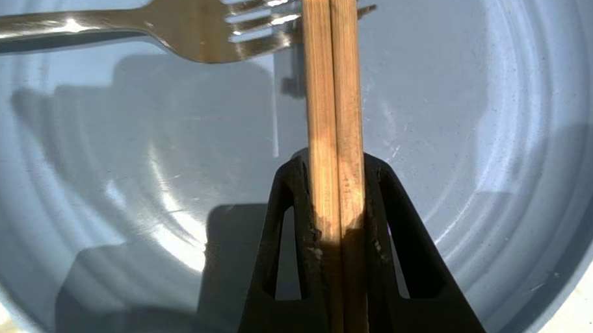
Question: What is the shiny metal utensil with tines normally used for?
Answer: Eating food

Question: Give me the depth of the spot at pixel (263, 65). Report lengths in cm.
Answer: 14.3 centimeters

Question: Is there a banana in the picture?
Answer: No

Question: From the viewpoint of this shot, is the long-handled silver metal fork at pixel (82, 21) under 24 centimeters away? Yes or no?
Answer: yes

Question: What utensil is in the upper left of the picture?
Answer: Fork

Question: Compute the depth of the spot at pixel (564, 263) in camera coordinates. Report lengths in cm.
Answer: 12.4 centimeters

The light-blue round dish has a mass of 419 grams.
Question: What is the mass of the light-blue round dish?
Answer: 419 grams

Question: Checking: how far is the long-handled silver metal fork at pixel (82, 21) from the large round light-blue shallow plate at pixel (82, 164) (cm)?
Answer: 4.4 centimeters

